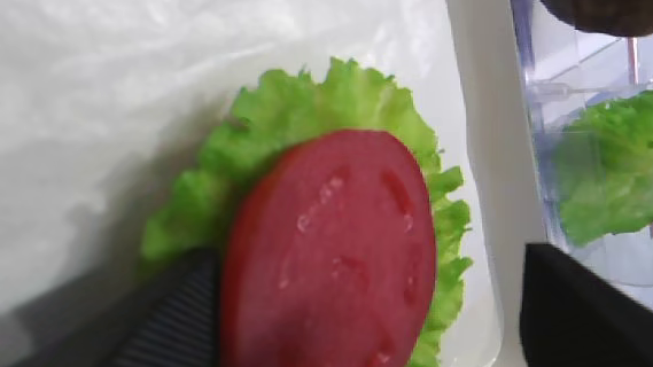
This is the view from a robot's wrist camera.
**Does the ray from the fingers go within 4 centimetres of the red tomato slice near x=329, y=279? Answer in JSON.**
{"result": true}

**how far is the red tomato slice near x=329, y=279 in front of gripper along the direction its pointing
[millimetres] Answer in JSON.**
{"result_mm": 21}

